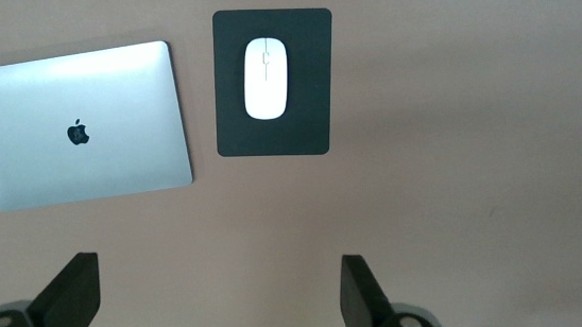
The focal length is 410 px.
how far left or right do the fingers have to go to be in line with the smooth white mouse
Tell me briefly.
Best guess: 3.9 centimetres right.
How far must the end effector move forward until its tips are level with the smooth white mouse? Tell me briefly.
41.0 centimetres in the pointing direction.
Based on the hand-eye camera, up or down to aim at the smooth white mouse? Tell me briefly.
Move up in the image.
